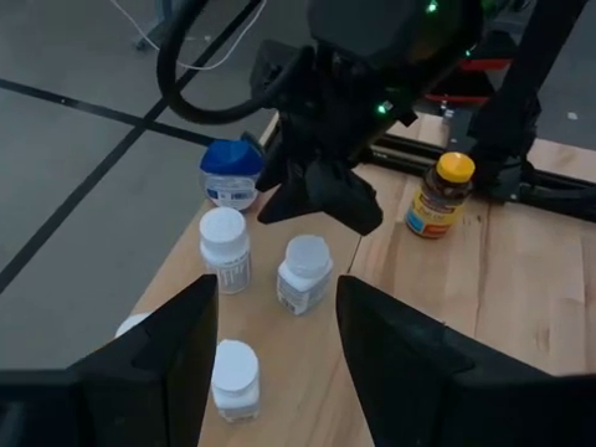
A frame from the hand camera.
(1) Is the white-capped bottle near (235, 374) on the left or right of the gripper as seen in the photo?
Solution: Left
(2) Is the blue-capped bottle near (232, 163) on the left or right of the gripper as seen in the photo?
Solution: Left
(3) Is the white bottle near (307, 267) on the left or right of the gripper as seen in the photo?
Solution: Right
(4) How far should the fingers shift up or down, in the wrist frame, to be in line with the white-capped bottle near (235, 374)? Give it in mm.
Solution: Down 149 millimeters
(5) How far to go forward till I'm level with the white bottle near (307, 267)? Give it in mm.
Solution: Approximately 225 millimeters
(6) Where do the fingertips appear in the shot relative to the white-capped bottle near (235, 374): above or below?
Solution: Above
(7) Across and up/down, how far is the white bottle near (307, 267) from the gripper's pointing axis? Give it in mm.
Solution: Right 42 millimeters and down 99 millimeters
